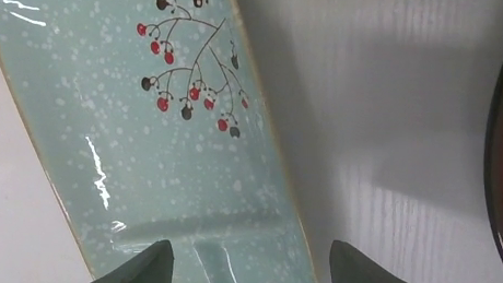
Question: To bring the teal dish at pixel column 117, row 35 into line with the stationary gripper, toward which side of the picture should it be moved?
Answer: right

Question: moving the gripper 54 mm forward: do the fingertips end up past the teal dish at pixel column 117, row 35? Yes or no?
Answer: no

